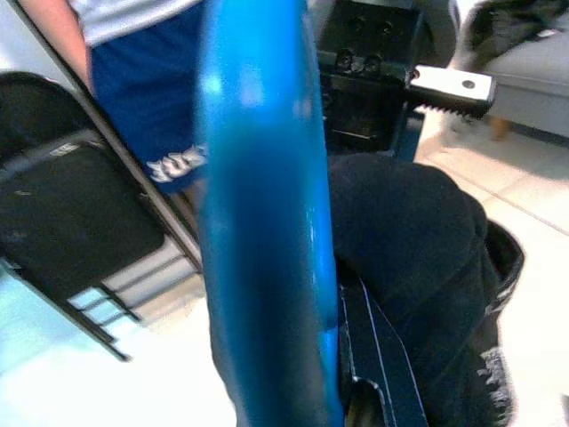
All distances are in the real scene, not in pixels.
The direct distance between the spot at (80, 143) and the spot at (49, 283) works out to 14.1 inches.
The spot at (341, 30) appears at a camera distance of 5.1 inches.
The actual distance between the spot at (346, 398) and the spot at (82, 108) is close to 39.0 inches.
In camera coordinates, the spot at (80, 143) has a depth of 33.8 inches.
Between the spot at (378, 260) and the spot at (341, 30), the distance is 3.3 inches.
From the camera's viewpoint, the farther of the spot at (378, 260) and the spot at (82, 108) is the spot at (82, 108).
Looking through the camera, the spot at (346, 398) is about 2.6 inches away.
